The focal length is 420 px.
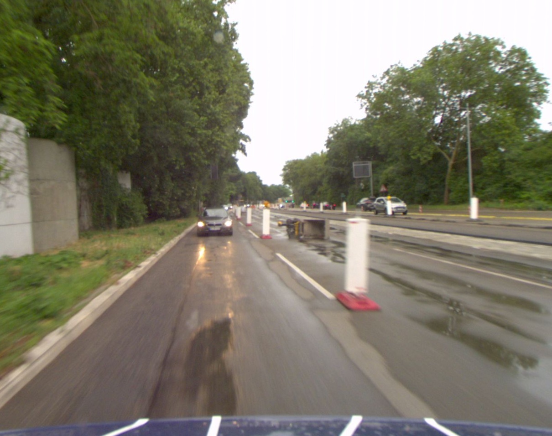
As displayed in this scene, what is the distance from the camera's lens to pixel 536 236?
15.3 m

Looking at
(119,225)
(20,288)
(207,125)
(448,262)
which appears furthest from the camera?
(207,125)

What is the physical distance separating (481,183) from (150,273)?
137ft

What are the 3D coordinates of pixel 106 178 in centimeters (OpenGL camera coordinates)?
(-1027, 239, -2357)

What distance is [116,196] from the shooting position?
2440cm

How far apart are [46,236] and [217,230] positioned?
26.2 feet

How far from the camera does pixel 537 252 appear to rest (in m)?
12.1

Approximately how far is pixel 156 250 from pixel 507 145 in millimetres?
36957

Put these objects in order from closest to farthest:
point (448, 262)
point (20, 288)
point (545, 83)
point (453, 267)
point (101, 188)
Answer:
point (20, 288)
point (453, 267)
point (448, 262)
point (101, 188)
point (545, 83)

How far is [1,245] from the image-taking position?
33.0 feet

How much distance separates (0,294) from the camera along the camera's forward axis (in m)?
6.14

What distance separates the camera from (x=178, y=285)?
8.56m

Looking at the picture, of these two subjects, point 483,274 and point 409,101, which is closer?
point 483,274

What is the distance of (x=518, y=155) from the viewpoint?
39651mm

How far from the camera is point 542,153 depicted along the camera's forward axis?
131 ft

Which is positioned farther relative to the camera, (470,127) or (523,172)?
(470,127)

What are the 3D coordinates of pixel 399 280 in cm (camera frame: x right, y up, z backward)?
(231, -122, -862)

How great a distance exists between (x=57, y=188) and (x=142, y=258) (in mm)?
5930

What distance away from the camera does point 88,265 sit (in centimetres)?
1010

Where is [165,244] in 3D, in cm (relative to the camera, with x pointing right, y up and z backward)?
(-435, -101, -1553)

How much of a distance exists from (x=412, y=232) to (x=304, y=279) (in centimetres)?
1189

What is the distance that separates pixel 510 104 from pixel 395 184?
1867 centimetres

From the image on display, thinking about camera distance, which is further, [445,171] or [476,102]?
[445,171]
